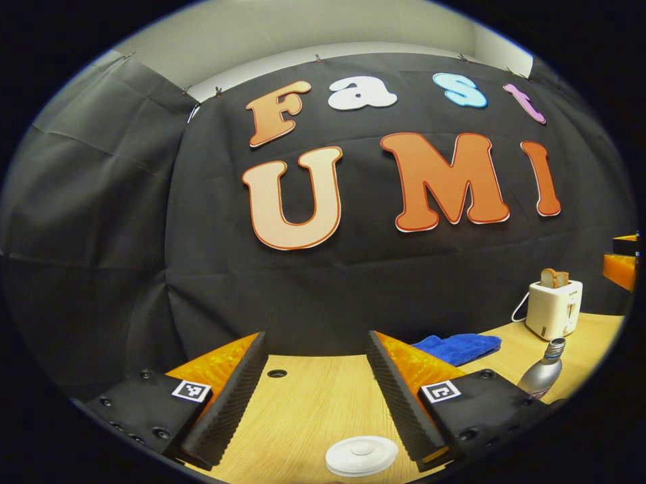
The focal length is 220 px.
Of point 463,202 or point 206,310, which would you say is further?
point 206,310

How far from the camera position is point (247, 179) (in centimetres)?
65.5

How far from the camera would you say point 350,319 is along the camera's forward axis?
1.881ft

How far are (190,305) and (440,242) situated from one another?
80.6cm

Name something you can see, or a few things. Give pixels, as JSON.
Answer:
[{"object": "white toaster", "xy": [554, 305]}, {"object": "silver water bottle", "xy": [542, 373]}, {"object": "wooden table", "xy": [300, 411]}, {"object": "white teacup lid", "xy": [361, 455]}]

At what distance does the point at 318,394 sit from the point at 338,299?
0.300 m

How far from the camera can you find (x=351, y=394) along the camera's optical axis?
347 mm

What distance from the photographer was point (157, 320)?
0.503 m

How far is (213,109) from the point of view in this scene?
69.4cm

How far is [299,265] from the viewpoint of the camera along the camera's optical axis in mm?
604

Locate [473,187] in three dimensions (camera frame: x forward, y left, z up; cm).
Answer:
(48.1, -42.4, 17.4)

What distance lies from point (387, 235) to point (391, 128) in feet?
1.231

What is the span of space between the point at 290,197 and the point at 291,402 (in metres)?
0.603

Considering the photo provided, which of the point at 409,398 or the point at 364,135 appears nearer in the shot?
the point at 409,398

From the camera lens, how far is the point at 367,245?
56.0 centimetres

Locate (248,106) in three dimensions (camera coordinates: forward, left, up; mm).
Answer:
(679, 296, 634)

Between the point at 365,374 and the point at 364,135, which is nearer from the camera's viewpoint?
the point at 365,374

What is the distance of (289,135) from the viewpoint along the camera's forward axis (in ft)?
2.099
